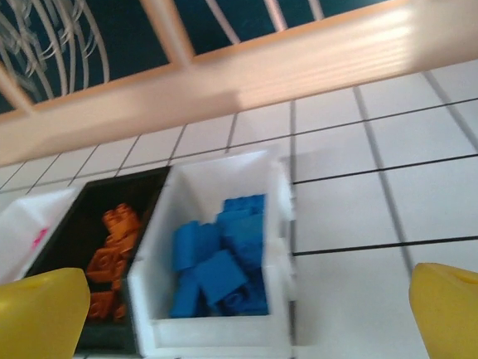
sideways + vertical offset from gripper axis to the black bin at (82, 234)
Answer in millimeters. You'd move 179 mm left and 161 mm down.
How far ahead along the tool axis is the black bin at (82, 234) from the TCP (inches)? 8.8 in more.
